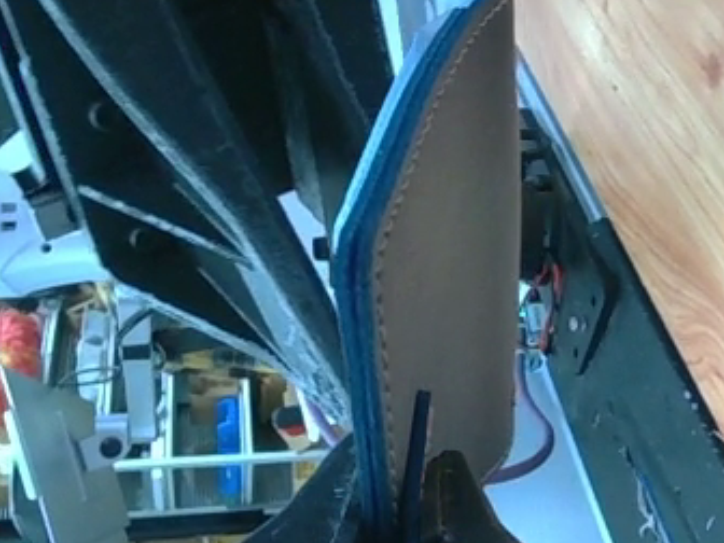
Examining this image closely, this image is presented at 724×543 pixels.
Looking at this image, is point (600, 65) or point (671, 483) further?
point (600, 65)

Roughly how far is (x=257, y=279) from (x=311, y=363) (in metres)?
0.019

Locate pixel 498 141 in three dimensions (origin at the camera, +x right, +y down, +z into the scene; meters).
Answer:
(0.021, -0.020, 0.143)

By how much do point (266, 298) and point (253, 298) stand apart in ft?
0.033

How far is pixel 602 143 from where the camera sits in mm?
520

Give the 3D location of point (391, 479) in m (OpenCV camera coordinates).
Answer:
(0.004, 0.026, 0.112)

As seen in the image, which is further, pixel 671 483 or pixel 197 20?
pixel 671 483

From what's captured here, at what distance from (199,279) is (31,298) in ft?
1.211

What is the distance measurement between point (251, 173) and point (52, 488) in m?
0.762

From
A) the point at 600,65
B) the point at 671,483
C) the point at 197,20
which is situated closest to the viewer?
the point at 197,20

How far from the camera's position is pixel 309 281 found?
0.540 ft

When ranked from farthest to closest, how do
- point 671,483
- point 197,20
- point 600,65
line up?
point 600,65 → point 671,483 → point 197,20

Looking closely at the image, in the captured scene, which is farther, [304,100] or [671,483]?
[671,483]

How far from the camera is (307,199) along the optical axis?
0.698ft

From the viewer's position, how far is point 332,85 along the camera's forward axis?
7.09 inches

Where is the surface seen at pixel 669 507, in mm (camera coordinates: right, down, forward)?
(149, 114, 430)

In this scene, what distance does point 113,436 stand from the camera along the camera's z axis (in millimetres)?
1023

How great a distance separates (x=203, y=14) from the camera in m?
0.192

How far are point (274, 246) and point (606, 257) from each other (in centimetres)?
37.6

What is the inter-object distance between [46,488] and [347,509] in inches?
31.03

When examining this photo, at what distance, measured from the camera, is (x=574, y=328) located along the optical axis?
542 millimetres

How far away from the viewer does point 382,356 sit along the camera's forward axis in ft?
0.356

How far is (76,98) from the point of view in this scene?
0.187 m
